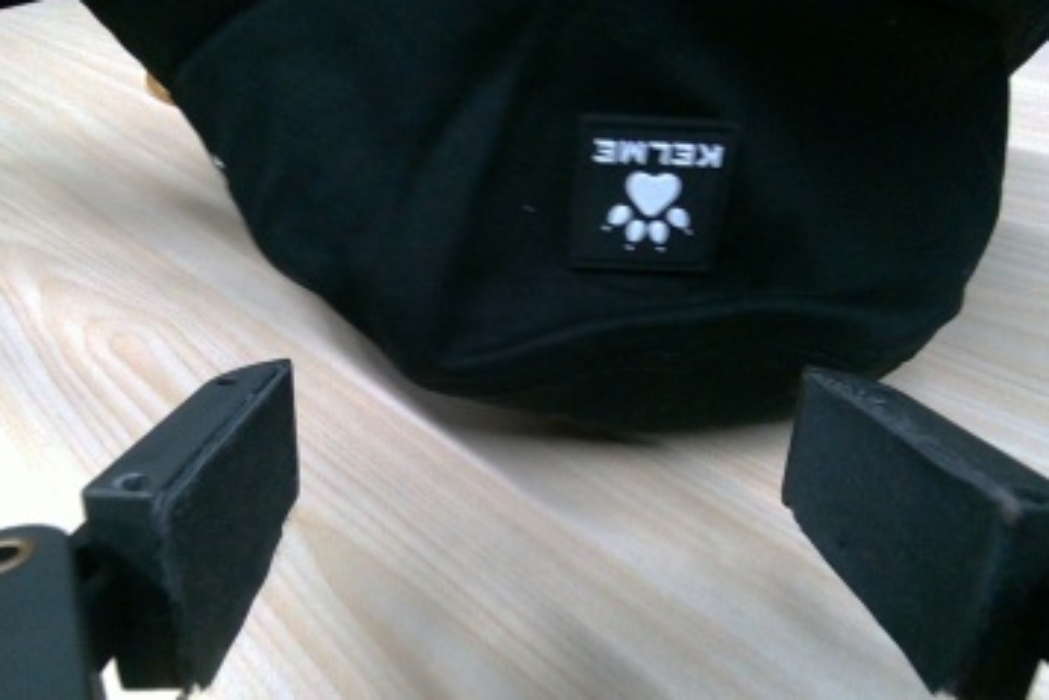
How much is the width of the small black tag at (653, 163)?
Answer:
3.0 cm, roughly.
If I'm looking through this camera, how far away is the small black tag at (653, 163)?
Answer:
12.8 cm from the camera.
